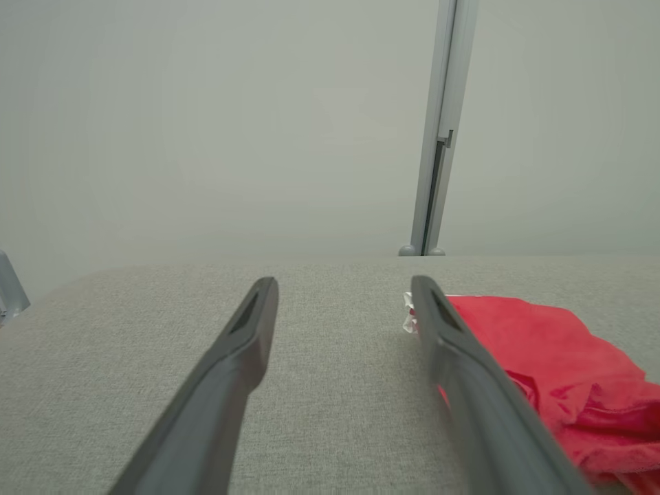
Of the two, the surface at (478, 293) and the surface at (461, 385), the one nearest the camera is the surface at (461, 385).
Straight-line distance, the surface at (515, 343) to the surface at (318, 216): 588 millimetres.
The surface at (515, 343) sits 222 millimetres from the camera.
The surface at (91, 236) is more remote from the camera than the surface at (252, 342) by 714 millimetres.
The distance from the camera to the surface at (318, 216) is 774 millimetres.
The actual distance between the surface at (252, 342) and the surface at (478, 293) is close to 346 millimetres.
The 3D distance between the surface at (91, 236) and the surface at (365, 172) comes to 633 millimetres.
